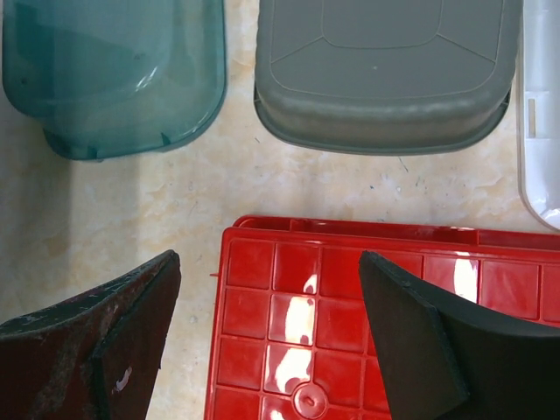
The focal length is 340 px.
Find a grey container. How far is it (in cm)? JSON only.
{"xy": [359, 76], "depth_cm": 29.7}
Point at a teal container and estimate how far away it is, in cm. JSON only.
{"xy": [119, 78], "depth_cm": 32.5}
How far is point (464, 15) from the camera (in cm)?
28.5
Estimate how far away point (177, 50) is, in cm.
33.2
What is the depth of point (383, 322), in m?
0.117
